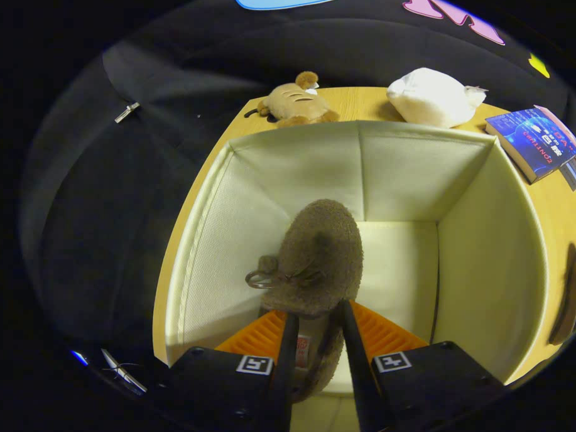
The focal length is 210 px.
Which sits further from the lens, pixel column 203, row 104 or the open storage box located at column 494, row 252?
Looks like pixel column 203, row 104.
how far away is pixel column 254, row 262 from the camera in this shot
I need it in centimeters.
I'd say 17cm.
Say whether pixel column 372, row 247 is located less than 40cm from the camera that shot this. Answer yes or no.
yes
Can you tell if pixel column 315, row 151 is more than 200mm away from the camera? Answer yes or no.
no
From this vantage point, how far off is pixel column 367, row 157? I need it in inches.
That's 5in.
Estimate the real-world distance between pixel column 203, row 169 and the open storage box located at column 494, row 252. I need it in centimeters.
Close to 48cm.
